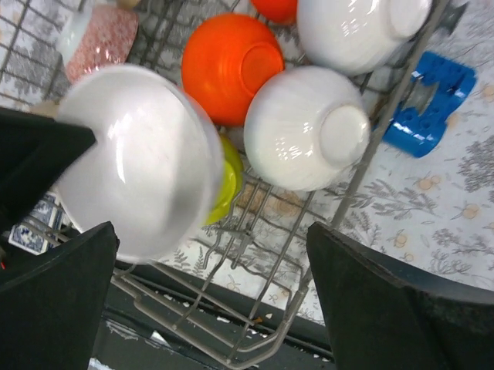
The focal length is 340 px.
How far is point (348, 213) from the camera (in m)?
0.356
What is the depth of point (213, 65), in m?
0.302
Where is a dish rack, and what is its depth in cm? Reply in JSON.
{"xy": [167, 26], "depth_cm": 42.2}
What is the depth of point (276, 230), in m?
0.377
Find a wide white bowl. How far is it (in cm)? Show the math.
Position in the image: (353, 31)
Edge pixels: (299, 37), (411, 37)
Span in the image = 411 - 299 = 112 px
Physical span ≈ 9.0 cm
Distance = focal length * physical span / span in the image = 340 * 9.0 / 112 = 27.3 cm
